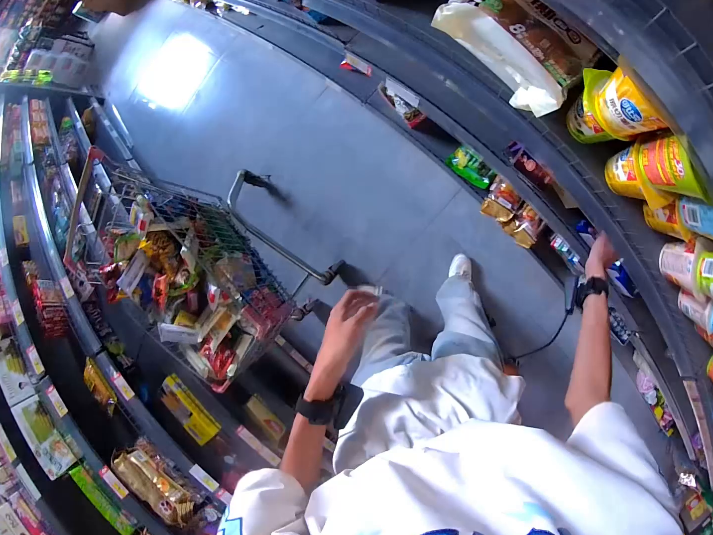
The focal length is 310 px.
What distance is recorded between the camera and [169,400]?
2.924 feet

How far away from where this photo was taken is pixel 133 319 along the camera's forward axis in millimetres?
899

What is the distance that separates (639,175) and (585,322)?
10.09 inches

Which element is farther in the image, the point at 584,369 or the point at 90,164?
the point at 90,164

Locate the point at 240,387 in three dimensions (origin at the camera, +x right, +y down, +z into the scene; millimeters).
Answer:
(-432, 442, 1010)

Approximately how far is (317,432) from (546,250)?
99.8 centimetres

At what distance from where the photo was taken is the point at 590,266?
438 mm

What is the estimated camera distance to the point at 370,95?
3.537ft

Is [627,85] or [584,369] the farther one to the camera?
[584,369]

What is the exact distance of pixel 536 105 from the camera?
0.31 m

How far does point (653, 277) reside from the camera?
0.34 metres

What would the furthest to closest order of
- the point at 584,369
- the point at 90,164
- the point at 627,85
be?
the point at 90,164 > the point at 584,369 > the point at 627,85

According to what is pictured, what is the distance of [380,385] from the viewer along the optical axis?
486 mm

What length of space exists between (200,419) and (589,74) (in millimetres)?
1323

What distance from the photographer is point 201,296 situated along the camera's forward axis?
0.78 m

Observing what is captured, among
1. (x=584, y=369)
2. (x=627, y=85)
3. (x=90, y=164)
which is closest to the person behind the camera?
(x=627, y=85)

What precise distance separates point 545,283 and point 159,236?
1.32 metres

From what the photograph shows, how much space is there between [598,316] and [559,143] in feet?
0.91

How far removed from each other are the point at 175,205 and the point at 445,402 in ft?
2.88

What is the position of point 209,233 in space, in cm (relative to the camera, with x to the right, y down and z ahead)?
(-44.5, -10.2, 84.5)

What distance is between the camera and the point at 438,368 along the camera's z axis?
0.44 meters

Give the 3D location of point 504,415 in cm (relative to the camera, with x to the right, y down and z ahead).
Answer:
(20.1, 20.4, 34.6)
